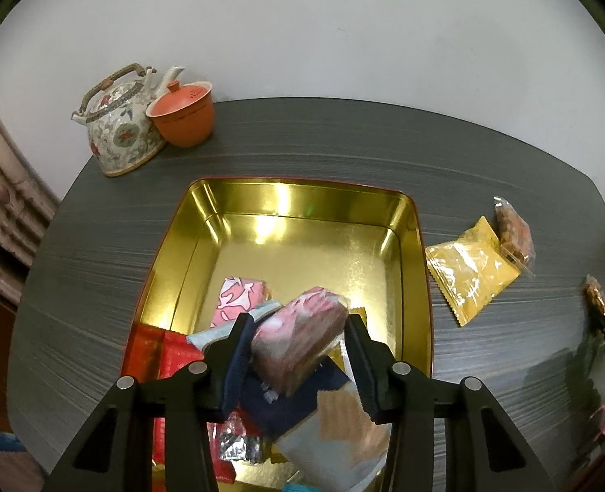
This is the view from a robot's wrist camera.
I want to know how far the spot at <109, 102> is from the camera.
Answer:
20.8 cm.
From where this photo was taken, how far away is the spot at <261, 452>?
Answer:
10.0 cm.
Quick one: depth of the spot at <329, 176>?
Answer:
25.1 cm.
